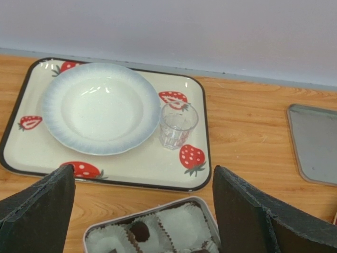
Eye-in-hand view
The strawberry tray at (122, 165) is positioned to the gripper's left.
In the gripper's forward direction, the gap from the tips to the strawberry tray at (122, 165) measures 22 cm.
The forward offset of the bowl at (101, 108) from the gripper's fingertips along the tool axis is 32 cm.
